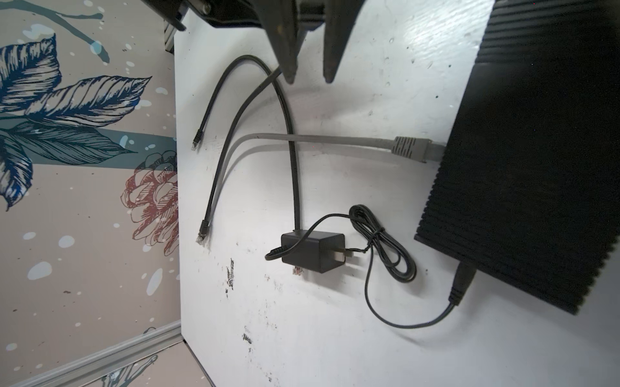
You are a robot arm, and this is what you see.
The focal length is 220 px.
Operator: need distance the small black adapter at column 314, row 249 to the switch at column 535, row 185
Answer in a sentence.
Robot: It comes to 13.0 centimetres.
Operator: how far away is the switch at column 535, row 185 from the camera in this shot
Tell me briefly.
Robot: Around 9.2 centimetres.
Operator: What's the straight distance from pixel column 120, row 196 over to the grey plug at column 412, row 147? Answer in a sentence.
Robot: The distance is about 64.9 centimetres.
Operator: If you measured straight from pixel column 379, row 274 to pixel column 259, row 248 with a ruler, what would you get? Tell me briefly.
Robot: Roughly 17.4 centimetres.
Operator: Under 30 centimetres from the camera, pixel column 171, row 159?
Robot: No
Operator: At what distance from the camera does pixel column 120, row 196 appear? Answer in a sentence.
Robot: The depth is 52.2 centimetres.
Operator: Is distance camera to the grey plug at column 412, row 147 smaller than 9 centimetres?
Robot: No
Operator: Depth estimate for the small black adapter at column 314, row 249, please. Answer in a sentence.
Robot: It's 17.2 centimetres away.
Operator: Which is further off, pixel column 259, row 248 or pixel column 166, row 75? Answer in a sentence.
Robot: I think pixel column 166, row 75.
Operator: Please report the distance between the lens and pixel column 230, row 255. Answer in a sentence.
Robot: Its depth is about 35.5 centimetres.
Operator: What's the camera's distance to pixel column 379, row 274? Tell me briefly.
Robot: Close to 17.2 centimetres.
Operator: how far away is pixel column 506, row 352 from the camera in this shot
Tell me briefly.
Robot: About 12.0 centimetres.
